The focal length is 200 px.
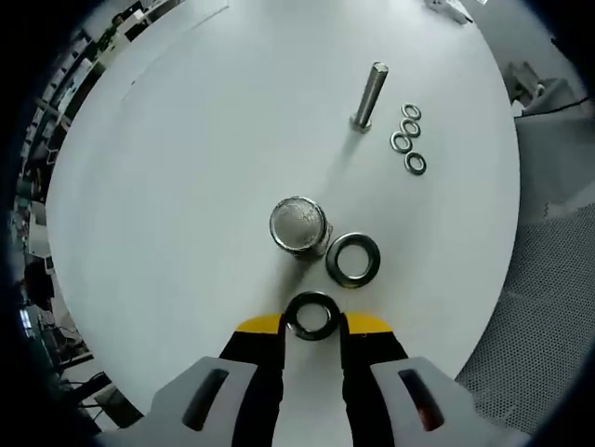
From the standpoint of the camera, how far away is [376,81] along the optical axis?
0.082 metres

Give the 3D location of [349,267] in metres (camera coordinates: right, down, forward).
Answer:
(0.025, 0.026, 0.124)

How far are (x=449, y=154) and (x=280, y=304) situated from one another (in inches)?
7.07

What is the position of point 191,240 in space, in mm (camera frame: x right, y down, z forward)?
(-88, 10, 128)

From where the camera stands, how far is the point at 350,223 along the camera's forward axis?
12.6 centimetres

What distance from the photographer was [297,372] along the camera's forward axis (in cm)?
11.7

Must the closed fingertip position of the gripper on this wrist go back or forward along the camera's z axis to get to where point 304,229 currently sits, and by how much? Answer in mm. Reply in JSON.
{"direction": "back", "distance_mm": 62}

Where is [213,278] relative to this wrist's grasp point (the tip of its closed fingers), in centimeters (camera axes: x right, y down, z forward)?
(-6.6, -1.4, 0.0)

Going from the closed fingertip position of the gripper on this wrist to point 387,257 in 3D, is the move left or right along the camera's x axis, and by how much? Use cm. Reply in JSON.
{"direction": "right", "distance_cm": 5.4}

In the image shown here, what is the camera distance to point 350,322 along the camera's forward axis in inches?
3.47

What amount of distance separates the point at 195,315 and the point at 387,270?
0.145 m

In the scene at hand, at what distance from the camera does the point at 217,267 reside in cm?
12.5

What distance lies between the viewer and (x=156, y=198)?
132 millimetres

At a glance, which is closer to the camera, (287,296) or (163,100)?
(287,296)

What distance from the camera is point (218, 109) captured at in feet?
0.451

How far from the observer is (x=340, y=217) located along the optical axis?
0.415 ft

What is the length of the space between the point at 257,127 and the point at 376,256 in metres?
0.128

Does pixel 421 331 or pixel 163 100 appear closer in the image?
pixel 421 331

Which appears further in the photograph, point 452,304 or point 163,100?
point 163,100

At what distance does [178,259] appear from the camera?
0.415 feet

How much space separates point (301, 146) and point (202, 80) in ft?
0.489

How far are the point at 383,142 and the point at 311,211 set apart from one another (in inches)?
4.13

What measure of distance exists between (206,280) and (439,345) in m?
0.191

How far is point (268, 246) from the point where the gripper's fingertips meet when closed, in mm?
45

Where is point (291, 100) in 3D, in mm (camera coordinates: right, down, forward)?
(-15, -103, 136)
